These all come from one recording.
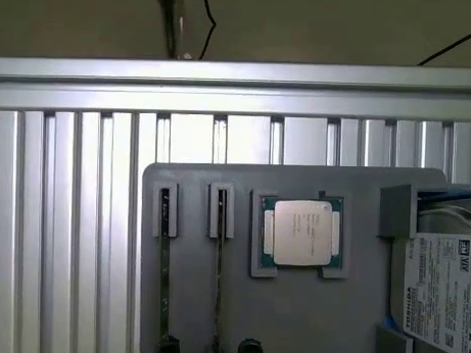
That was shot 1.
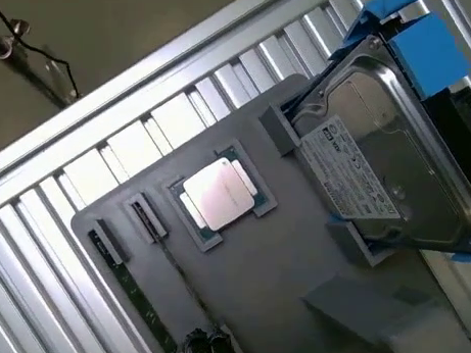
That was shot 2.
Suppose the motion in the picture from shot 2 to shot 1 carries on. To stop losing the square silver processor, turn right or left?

Right.

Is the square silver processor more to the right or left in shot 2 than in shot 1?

Left.

